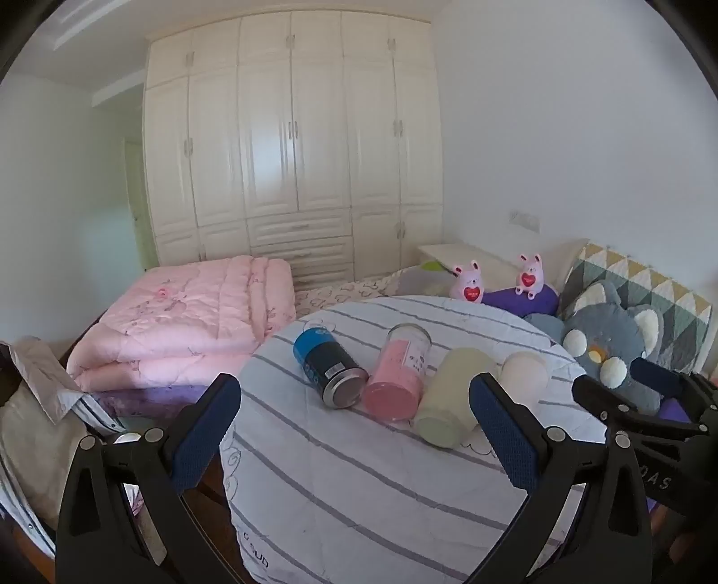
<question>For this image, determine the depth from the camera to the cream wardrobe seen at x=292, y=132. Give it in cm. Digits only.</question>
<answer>171.8</answer>
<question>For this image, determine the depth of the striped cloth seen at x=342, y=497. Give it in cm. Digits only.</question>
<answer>21.1</answer>
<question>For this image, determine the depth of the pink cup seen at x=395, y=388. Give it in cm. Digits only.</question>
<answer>28.2</answer>
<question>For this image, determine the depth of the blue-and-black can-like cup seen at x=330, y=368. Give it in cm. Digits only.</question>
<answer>31.8</answer>
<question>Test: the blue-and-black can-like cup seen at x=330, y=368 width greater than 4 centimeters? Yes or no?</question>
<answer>yes</answer>
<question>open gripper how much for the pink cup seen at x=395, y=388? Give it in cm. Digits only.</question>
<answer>5.9</answer>
